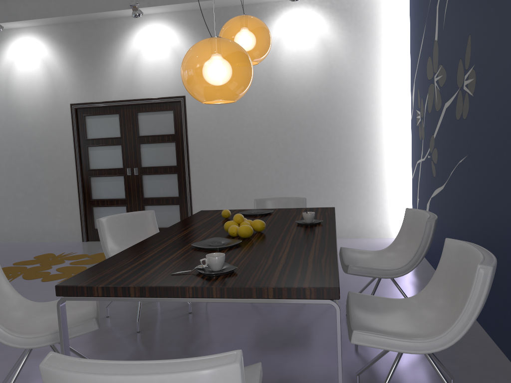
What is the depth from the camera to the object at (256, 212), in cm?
343.4
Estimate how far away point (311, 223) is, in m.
2.883
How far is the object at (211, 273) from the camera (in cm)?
186.5
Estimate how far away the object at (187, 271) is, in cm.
186.4
